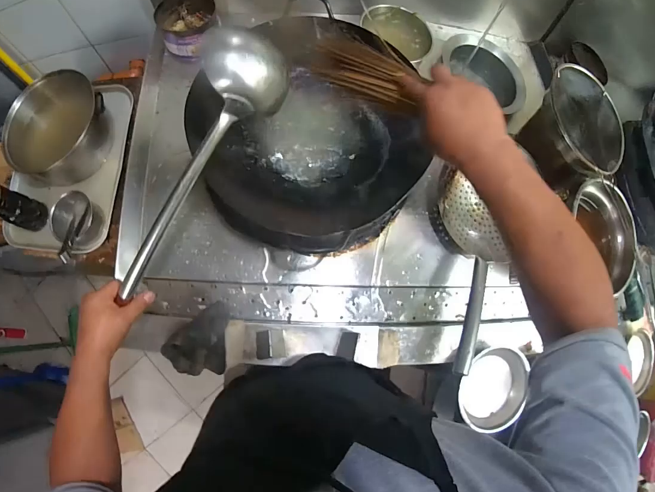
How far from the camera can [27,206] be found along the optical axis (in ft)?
2.153

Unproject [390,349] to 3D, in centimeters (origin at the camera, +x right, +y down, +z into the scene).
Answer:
(12.7, 19.4, 68.0)

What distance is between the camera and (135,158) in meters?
0.714

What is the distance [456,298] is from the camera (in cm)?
76.2

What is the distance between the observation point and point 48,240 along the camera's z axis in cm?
70.9

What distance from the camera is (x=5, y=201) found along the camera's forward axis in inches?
21.81

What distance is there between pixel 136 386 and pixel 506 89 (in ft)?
5.501

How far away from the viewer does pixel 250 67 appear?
39.7cm

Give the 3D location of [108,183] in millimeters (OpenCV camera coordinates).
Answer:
(-510, -152, 748)

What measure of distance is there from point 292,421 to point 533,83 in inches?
39.76

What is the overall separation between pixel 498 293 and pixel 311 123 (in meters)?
0.550

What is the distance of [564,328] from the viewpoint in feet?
0.999

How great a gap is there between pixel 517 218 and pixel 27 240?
99.4cm

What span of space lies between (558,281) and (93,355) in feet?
1.747

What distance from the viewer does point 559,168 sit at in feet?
2.406

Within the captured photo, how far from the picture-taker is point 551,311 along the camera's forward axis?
0.307m

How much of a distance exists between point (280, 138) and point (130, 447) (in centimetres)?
139.6

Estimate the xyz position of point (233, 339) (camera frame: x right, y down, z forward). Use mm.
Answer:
(-168, 173, 647)
